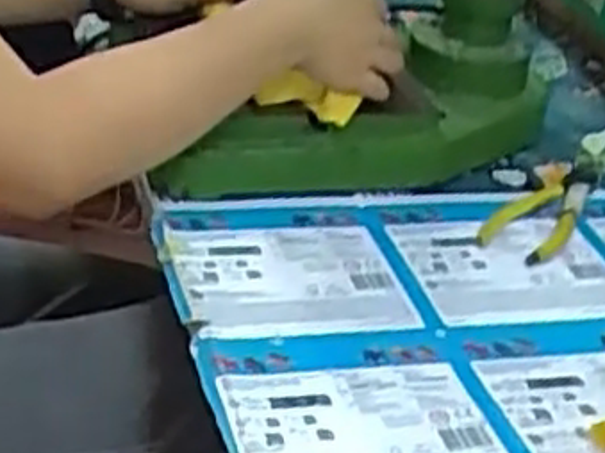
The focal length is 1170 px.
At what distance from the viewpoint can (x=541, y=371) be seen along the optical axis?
67.2cm

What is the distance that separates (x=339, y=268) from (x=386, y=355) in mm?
85

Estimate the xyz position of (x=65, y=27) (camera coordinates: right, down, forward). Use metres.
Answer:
(-0.199, -0.166, 0.982)

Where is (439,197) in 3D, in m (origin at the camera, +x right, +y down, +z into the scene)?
(0.096, -0.020, 0.841)

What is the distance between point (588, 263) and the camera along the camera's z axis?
30.95 inches

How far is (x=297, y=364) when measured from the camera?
641mm

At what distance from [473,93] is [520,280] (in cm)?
20.3

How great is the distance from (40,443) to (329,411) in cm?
21.5

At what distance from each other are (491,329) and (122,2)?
1.405 feet

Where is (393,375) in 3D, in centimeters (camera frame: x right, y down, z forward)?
(5.0, 8.2, 64.8)

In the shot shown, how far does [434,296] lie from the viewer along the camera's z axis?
732 mm

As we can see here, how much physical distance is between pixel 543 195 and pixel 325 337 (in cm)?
24.9

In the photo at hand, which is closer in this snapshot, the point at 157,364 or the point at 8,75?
the point at 8,75

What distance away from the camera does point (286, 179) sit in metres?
0.790

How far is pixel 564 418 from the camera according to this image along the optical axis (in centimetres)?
63.3

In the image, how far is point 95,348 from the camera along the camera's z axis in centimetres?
74.9

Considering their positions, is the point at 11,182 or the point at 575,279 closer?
the point at 11,182

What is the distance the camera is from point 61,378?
2.431 ft

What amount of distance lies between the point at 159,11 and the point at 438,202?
0.287 meters

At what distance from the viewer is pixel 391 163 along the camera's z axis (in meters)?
0.827
